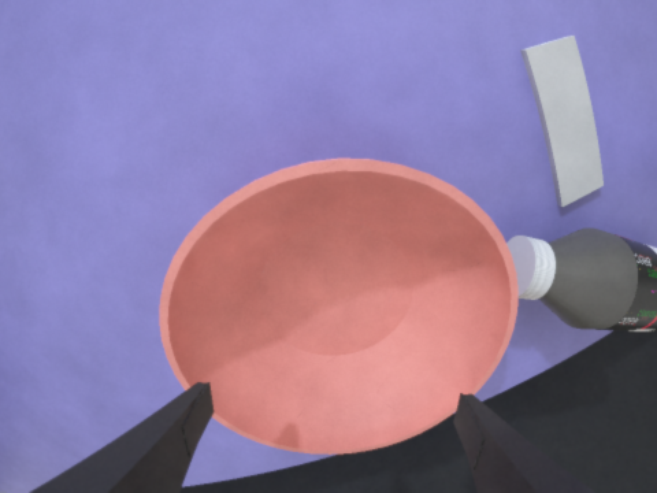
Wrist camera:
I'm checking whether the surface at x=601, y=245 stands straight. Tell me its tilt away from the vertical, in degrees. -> 20 deg
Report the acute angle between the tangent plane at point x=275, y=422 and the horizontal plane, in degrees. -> 65 deg
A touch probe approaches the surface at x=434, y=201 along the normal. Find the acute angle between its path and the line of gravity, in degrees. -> 58 deg
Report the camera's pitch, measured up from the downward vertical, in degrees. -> 25 deg
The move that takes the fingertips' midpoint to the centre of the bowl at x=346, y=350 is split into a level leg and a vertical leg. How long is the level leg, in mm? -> 8 millimetres
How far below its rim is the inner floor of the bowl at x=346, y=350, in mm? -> 41 millimetres
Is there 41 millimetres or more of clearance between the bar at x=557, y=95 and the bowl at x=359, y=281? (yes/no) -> Yes
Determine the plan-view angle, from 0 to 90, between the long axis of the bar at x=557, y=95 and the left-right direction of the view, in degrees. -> 65 deg
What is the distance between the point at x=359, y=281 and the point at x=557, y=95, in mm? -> 139 millimetres
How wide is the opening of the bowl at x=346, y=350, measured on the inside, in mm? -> 144 millimetres
